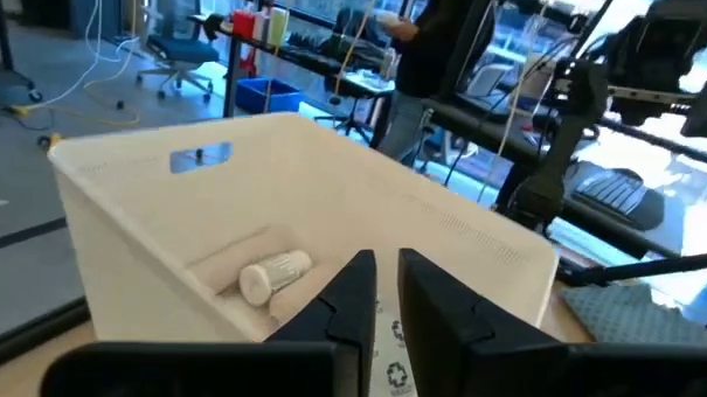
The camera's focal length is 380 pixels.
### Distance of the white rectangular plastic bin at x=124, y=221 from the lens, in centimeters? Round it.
24 centimeters from the camera.

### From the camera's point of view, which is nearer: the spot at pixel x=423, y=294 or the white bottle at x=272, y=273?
The spot at pixel x=423, y=294 is closer to the camera.

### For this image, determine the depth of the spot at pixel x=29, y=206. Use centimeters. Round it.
Close to 172 centimeters.

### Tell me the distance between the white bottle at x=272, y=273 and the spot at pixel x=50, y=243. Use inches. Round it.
~63 inches

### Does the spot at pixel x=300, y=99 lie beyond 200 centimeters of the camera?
Yes.

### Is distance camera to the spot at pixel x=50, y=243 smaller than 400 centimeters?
Yes.

